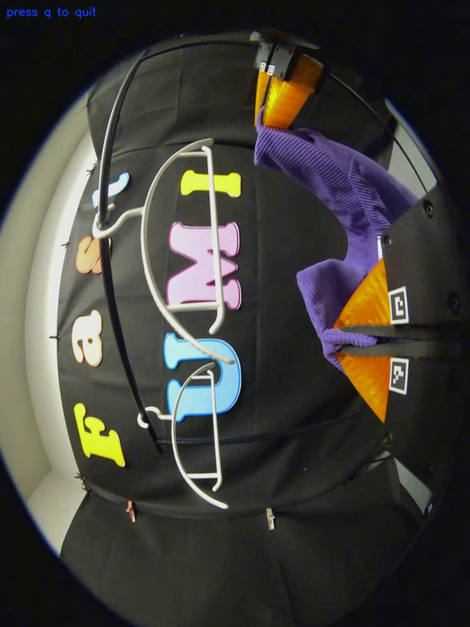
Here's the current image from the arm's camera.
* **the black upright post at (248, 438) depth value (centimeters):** 43.7
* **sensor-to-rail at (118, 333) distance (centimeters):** 26.1
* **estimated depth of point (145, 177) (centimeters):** 76.0
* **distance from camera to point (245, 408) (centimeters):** 68.6
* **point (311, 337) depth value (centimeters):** 73.9
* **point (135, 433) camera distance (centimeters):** 63.3
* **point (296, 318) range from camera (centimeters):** 74.0
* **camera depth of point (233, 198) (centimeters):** 77.8
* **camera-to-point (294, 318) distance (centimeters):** 73.9
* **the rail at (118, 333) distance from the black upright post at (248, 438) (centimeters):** 39.9
